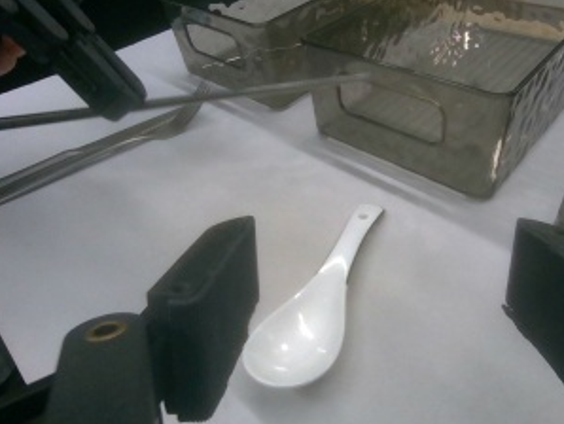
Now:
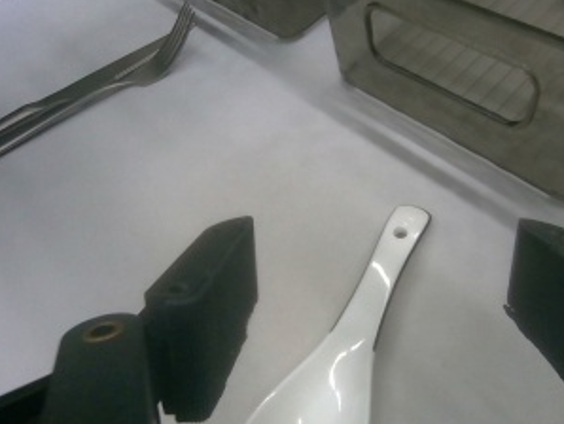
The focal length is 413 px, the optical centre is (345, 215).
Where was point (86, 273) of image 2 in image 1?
[117, 259]
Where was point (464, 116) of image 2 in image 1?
[404, 144]
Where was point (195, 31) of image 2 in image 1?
[206, 104]
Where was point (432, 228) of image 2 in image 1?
[385, 216]
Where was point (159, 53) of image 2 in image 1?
[177, 118]
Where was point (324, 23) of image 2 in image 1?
[306, 98]
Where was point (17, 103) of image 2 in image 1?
[57, 151]
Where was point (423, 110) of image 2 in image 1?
[376, 146]
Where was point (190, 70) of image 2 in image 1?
[201, 129]
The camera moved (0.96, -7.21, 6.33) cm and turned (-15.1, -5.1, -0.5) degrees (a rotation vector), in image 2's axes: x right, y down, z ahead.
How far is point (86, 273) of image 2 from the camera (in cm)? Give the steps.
In image 1: (117, 259)
Lens distortion: small
Without the rotation = (117, 259) rotated by (15.1, 5.1, 0.5) degrees = (162, 148)
Shift in y = 148 - 273 = -125 px
Pixels from centre = 148 - 215 = -67 px
Depth = (focal length × move down - pixels from centre × move ahead) / shift = (413 × (-7.21) - (-67) × 6.33) / (-125) = (-2977.73 - (-424.11)) / (-125) = -2553.62 / (-125) = 20.4 cm
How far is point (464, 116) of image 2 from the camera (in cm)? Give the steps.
In image 1: (404, 144)
Lens distortion: small
Without the rotation = (404, 144) rotated by (15.1, 5.1, 0.5) degrees = (450, 22)
Shift in y = 22 - 116 = -94 px
Pixels from centre = 22 - 215 = -193 px
Depth = (focal length × move down - pixels from centre × move ahead) / shift = (413 × (-7.21) - (-193) × 6.33) / (-94) = (-2977.73 - (-1221.69)) / (-94) = -1756.04 / (-94) = 18.7 cm
